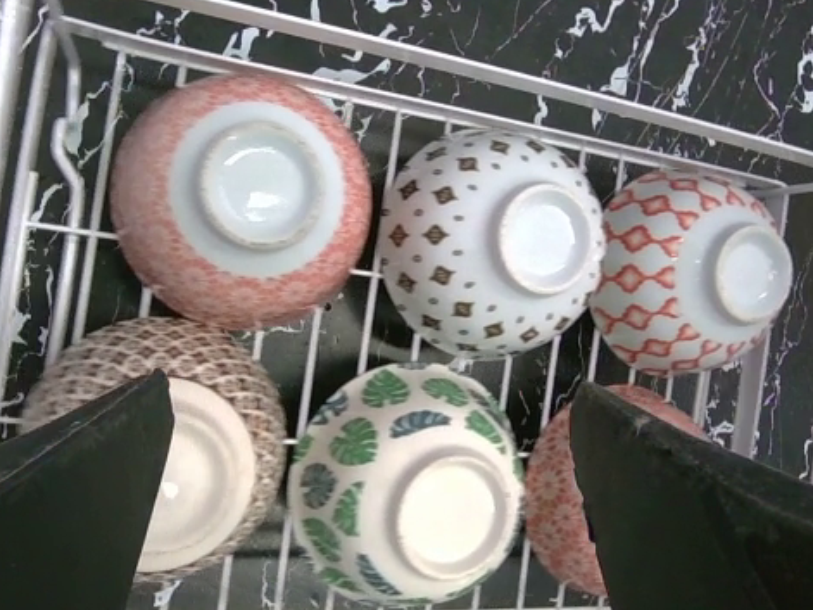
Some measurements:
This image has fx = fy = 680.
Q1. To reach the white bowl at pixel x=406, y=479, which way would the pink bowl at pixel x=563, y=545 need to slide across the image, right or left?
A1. left

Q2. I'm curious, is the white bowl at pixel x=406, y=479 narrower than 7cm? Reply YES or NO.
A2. NO

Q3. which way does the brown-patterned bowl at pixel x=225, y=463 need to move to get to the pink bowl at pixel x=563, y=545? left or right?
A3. right

